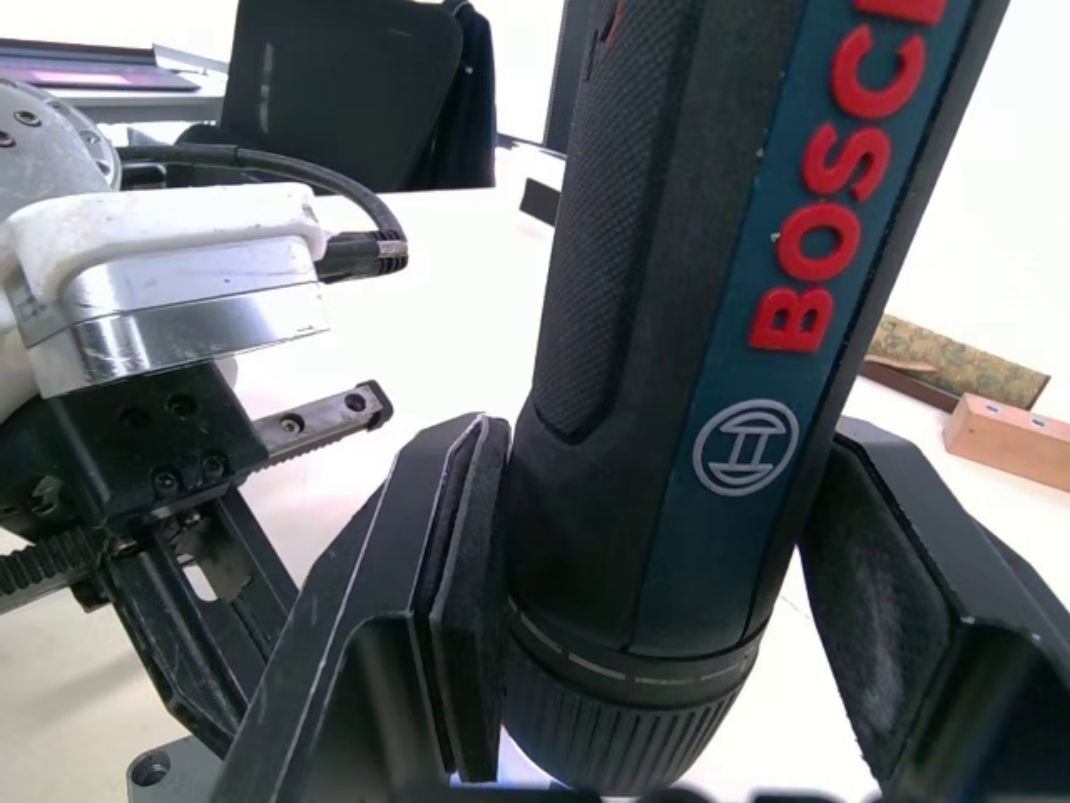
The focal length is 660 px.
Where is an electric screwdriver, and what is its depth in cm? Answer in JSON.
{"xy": [759, 143], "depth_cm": 5.6}
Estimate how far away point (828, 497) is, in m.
0.078
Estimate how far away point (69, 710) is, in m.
0.193
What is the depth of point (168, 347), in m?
0.100
